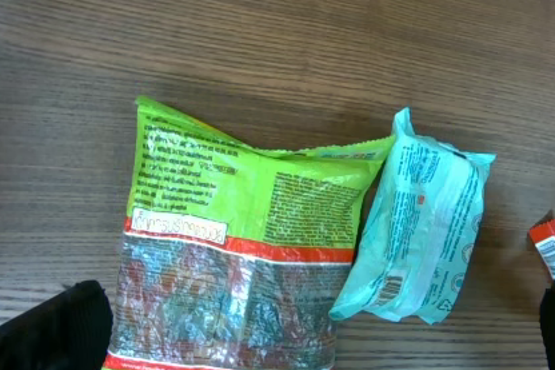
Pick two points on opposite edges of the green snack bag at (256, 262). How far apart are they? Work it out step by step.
True size ~ 12.2 cm
Edge pixels: (124, 244), (346, 275)
Apparent size = sqrt((346 - 124)**2 + (275 - 244)**2) = 224 px
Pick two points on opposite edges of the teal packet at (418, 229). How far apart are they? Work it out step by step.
True size ~ 11.0 cm
Edge pixels: (388, 320), (446, 145)
Apparent size = sqrt((446 - 388)**2 + (320 - 145)**2) = 184 px
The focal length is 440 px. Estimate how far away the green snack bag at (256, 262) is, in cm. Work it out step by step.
Depth = focal length * true size / apparent size = 440 * 12.2 / 224 = 24.0 cm
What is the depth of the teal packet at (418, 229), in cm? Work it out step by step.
Depth = focal length * true size / apparent size = 440 * 11.0 / 184 = 26.3 cm
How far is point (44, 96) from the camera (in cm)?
22.8
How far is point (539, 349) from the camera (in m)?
0.32
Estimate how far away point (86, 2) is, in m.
0.23
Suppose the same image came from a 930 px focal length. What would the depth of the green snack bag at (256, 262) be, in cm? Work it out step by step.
Depth = focal length * true size / apparent size = 930 * 12.2 / 224 = 50.7 cm
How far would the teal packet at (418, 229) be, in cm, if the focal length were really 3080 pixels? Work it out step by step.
Depth = focal length * true size / apparent size = 3080 * 11.0 / 184 = 184.1 cm
